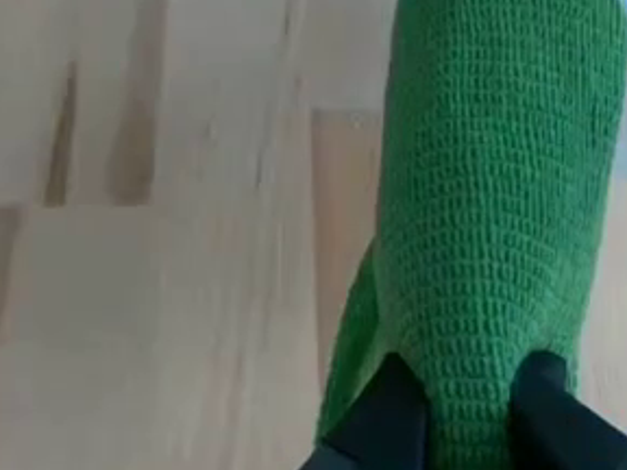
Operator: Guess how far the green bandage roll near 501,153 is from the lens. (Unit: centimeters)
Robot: 10.0 centimeters.
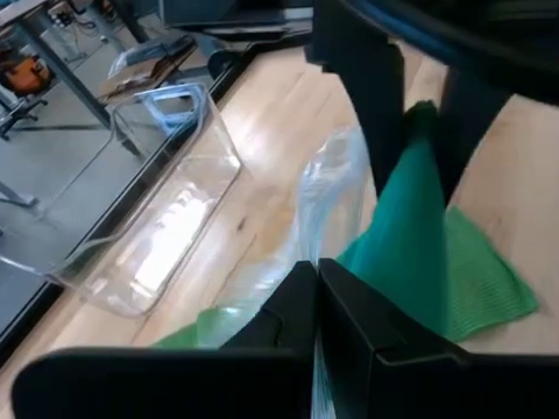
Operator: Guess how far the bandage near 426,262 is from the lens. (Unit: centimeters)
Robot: 10.9 centimeters.
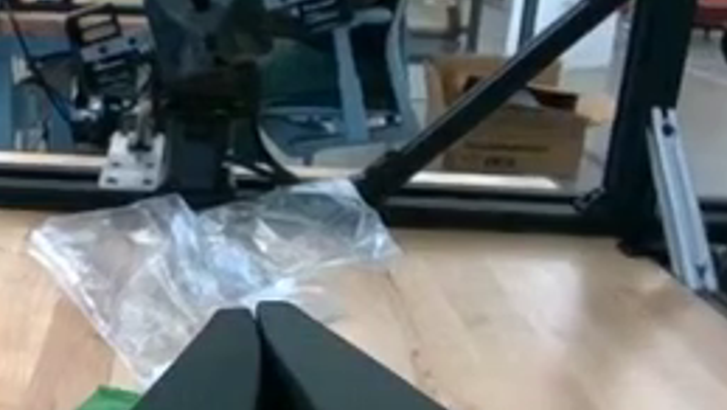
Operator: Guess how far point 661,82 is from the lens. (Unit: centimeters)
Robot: 79.1 centimeters.
